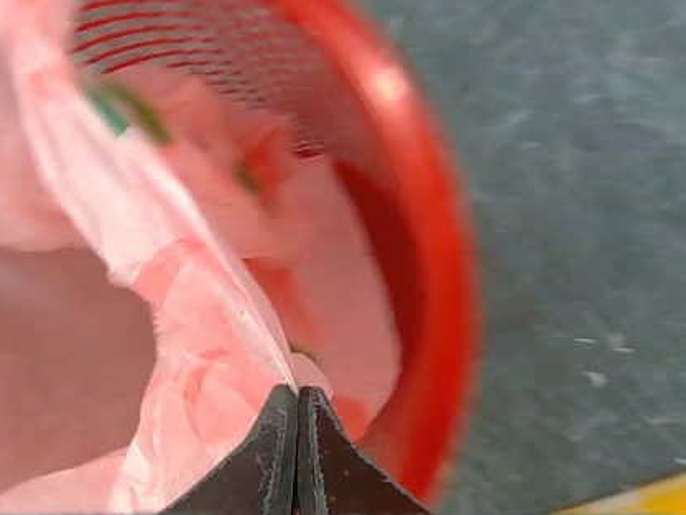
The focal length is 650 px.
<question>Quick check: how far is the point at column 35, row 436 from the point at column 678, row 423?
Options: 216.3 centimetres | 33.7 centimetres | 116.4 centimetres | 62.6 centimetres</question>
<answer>33.7 centimetres</answer>
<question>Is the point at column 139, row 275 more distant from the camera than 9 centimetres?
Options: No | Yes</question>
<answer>Yes</answer>
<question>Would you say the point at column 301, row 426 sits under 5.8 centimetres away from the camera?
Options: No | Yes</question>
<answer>No</answer>
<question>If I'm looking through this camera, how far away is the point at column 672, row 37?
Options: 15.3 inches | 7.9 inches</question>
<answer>15.3 inches</answer>
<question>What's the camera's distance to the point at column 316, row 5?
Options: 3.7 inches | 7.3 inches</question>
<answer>7.3 inches</answer>
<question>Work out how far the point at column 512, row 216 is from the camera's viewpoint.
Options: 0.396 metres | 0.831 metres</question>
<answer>0.396 metres</answer>
